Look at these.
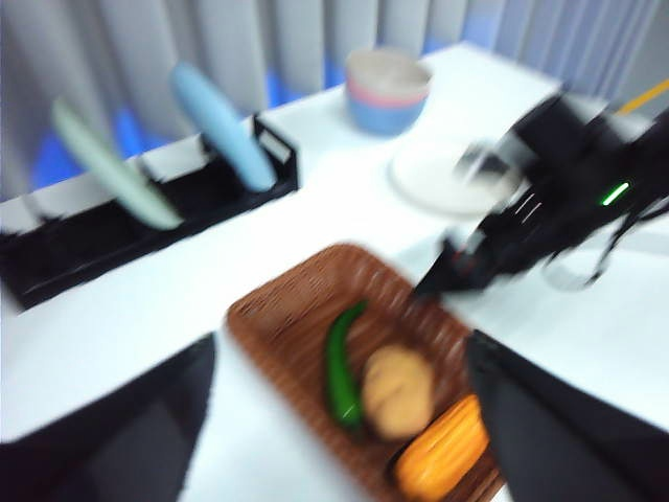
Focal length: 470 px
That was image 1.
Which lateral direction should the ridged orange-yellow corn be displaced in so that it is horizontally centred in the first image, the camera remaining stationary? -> left
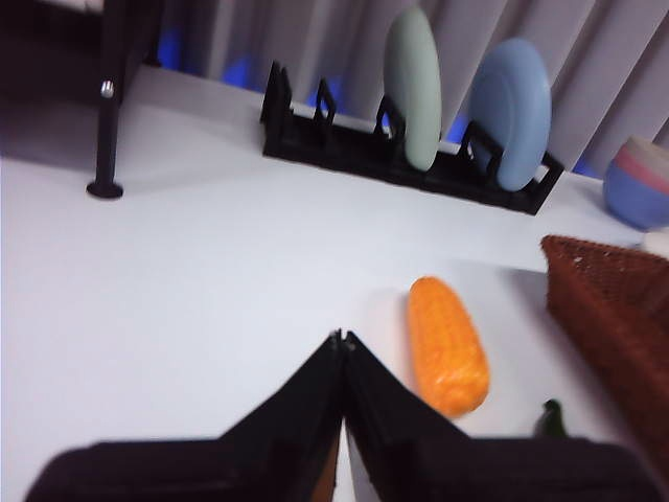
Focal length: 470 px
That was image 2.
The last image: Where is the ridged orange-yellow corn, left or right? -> right
